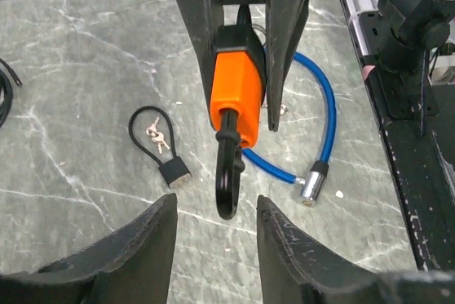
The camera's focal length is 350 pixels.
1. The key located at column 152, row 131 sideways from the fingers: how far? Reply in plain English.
Approximately 112 millimeters left.
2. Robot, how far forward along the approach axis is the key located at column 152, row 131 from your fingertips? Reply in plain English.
Approximately 273 millimeters.
